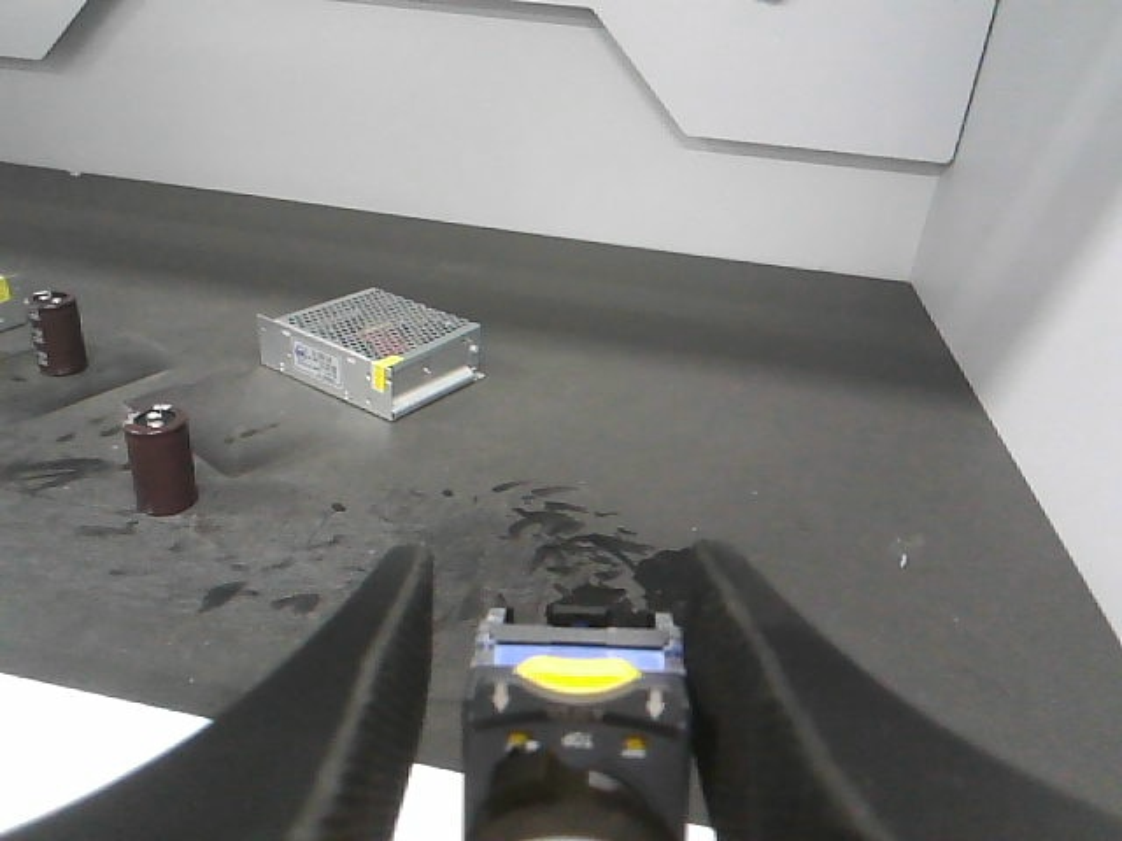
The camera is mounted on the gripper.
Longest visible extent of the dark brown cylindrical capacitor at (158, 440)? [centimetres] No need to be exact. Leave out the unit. 6
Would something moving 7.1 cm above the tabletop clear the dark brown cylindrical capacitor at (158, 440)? Yes.
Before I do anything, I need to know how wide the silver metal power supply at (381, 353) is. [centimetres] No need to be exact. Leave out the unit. 14
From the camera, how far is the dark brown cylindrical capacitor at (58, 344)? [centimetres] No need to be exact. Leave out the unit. 58
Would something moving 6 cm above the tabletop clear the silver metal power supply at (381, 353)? Yes.
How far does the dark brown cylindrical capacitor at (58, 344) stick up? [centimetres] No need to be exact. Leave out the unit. 5
